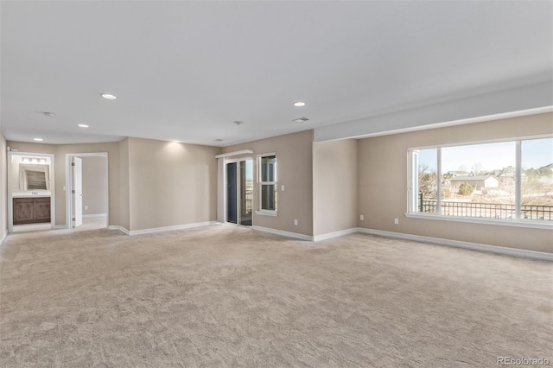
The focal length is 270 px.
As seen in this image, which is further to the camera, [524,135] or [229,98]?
[524,135]

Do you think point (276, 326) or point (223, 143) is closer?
point (276, 326)

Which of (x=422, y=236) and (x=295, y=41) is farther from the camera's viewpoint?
(x=422, y=236)

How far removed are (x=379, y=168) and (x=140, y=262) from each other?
17.5ft

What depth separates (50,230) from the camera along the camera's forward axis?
23.4ft

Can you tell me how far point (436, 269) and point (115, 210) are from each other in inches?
291

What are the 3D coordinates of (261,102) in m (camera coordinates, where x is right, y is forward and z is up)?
(-0.21, 3.74, 1.13)

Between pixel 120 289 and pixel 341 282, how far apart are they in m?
2.64

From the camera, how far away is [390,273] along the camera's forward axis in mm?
3695

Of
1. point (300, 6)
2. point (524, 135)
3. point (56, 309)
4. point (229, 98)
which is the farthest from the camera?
point (524, 135)

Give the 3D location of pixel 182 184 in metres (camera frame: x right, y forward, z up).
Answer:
(-2.56, 7.37, -0.01)

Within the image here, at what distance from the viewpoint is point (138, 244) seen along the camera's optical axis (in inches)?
213

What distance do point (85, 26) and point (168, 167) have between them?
5449mm

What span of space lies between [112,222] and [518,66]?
845 cm

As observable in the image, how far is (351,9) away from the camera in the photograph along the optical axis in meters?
1.74

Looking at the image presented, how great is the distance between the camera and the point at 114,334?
2.22 metres

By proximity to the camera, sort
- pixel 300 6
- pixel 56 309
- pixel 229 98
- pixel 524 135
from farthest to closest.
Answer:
pixel 524 135 > pixel 229 98 > pixel 56 309 > pixel 300 6

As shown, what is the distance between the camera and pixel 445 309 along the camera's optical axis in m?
2.63

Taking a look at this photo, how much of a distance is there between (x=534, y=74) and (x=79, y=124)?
22.1ft

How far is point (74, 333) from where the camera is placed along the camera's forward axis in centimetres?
225

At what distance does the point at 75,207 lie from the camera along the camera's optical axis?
7555 mm

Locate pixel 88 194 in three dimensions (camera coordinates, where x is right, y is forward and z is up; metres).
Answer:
(-6.56, 9.43, -0.38)

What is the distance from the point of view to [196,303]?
9.14 feet
